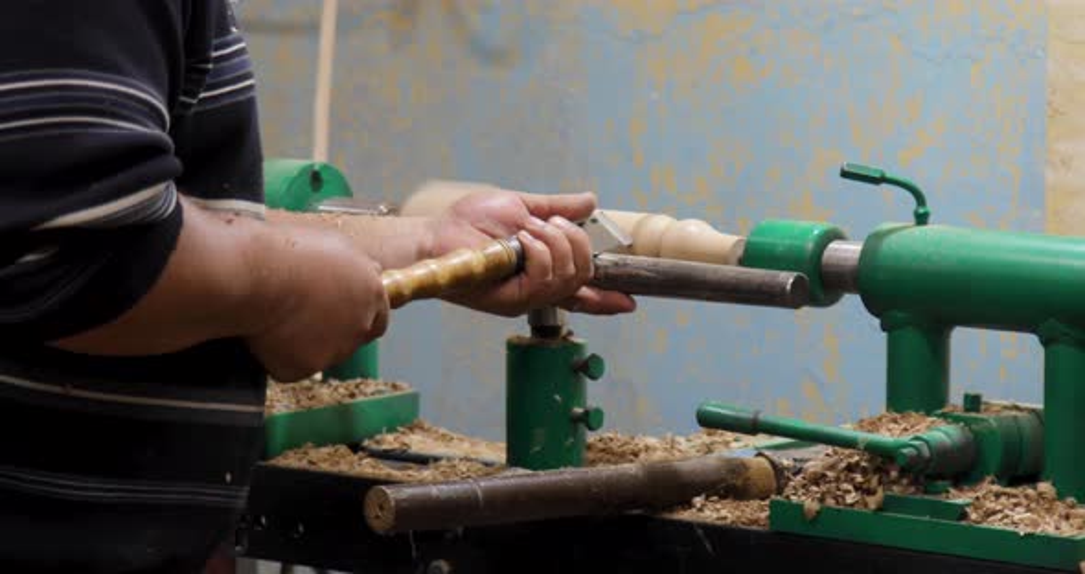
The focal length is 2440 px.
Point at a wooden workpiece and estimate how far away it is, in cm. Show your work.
Pixel: (565, 492)
Edge pixels: (366, 510), (775, 473)
Apparent span = sqrt((775 - 366)^2 + (510 - 473)^2) = 411 px
Actual span ≈ 32.0 cm
Depth = focal length * actual span / apparent span = 2440 * 32.0 / 411 = 190.0 cm
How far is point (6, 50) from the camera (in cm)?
144.8
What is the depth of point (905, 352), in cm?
201.9
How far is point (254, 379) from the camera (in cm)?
167.9
